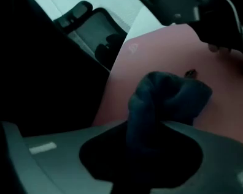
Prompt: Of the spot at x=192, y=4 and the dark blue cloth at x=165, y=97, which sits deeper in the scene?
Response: The dark blue cloth at x=165, y=97.

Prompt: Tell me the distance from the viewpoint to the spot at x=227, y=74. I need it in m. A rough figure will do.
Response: Somewhere near 0.07 metres.

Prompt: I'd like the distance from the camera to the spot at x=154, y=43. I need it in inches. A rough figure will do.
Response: 7 inches or so.

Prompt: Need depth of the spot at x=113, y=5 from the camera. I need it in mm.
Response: Maybe 654 millimetres.

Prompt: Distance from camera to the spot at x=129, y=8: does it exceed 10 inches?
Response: Yes.

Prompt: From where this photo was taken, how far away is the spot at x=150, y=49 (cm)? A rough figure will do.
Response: Approximately 19 centimetres.

